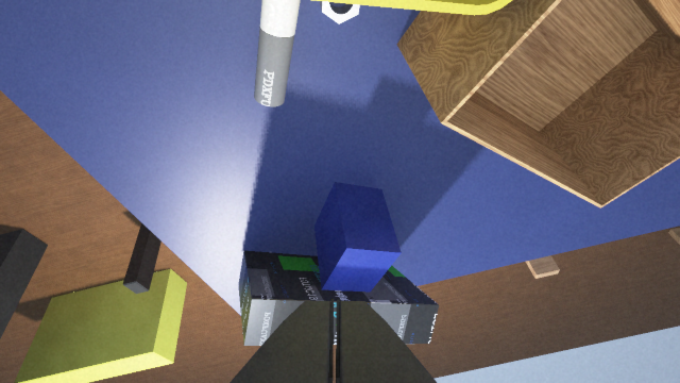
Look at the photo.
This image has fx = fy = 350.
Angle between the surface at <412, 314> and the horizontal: 36°
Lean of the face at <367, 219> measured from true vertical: 0°
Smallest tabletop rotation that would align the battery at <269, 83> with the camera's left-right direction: 76°
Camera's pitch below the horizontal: 43°
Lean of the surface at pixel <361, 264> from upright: 90°
